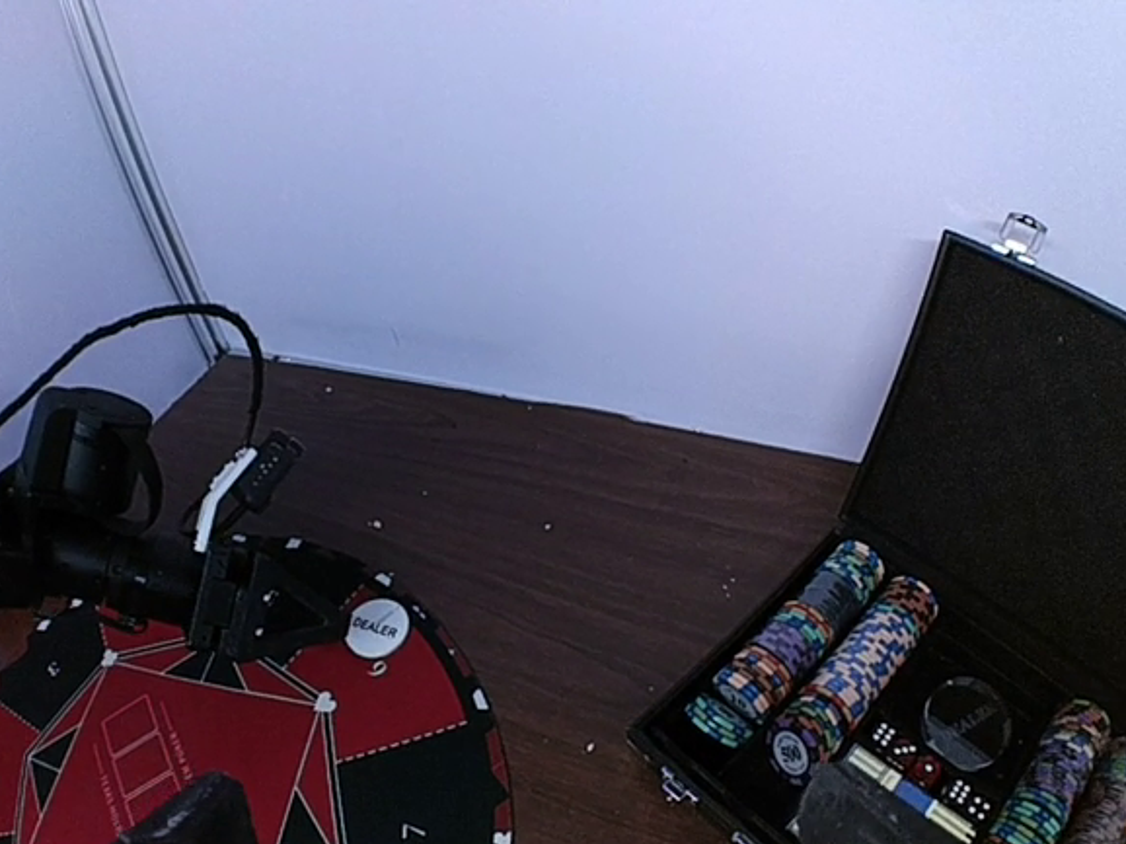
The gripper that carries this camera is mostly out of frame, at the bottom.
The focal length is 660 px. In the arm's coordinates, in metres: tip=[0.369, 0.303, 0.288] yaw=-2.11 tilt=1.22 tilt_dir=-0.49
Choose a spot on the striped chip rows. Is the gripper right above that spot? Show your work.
Striped chip rows: pixel (801, 644)
Where the gripper would land: below the image
Gap right in the image ≈ 0.130 m
Gap up in the image ≈ 0.150 m
Image right, in the arm's axes = (cos(yaw), sin(yaw)) = (cos(-2.11), sin(-2.11)) = (-0.513, -0.858)
Image up, in the arm's axes = (-sin(yaw), cos(yaw)) = (0.858, -0.513)
Move = gap right × image right + gap up × image up = 0.130 × (-0.513, -0.858) + 0.150 × (0.858, -0.513) = (0.062, -0.188) m
New position = tip + move = (0.369, 0.303) + (0.062, -0.188) = (0.431, 0.115) m
Length of the move = √(0.062² + (-0.188)²) = 0.198 m
Lined up (within 0.02 m)? 0.198 ≥ 0.02, so no
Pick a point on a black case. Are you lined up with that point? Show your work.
Black case: pixel (1006, 449)
Where the gripper would land: below the image
Gap right in the image ≈ 0.270 m
Gap up in the image ≈ 0.206 m
Image right, in the arm's axes = (cos(yaw), sin(yaw)) = (cos(-2.11), sin(-2.11)) = (-0.513, -0.858)
Image up, in the arm's axes = (-sin(yaw), cos(yaw)) = (0.858, -0.513)
Move = gap right × image right + gap up × image up = 0.270 × (-0.513, -0.858) + 0.206 × (0.858, -0.513) = (0.038, -0.337) m
New position = tip + move = (0.369, 0.303) + (0.038, -0.337) = (0.407, -0.034) m
Length of the move = √(0.038² + (-0.337)²) = 0.339 m
Lined up (within 0.02 m)? 0.339 ≥ 0.02, so no
